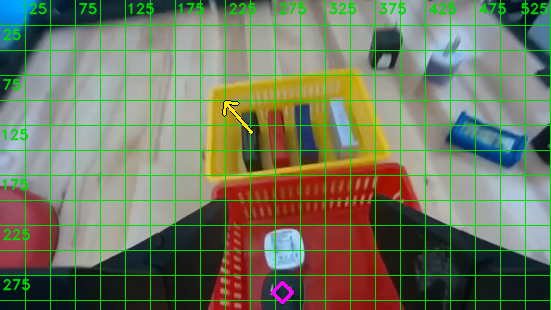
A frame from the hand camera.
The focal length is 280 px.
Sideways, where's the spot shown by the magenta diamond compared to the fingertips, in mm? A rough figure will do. 6 mm to the left.
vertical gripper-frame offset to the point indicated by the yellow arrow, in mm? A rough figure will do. 10 mm up.
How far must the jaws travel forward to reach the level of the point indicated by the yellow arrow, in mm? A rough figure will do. Around 201 mm.
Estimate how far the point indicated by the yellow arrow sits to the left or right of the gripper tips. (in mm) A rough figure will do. 65 mm to the left.
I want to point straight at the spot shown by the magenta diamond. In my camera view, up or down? Down.
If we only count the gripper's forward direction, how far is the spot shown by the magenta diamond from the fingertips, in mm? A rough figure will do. Around 55 mm.
